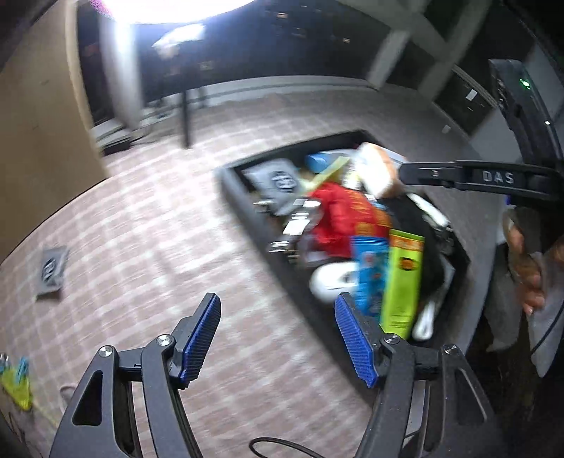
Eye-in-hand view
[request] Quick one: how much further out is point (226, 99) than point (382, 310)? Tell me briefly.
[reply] By about 19.3 centimeters.
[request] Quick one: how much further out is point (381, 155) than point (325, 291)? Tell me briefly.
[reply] By about 4.3 centimeters.
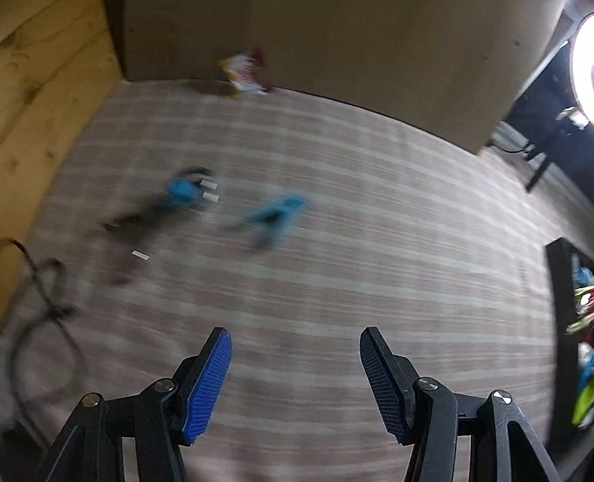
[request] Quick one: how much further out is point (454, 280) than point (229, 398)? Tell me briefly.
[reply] By about 7.4 centimeters.
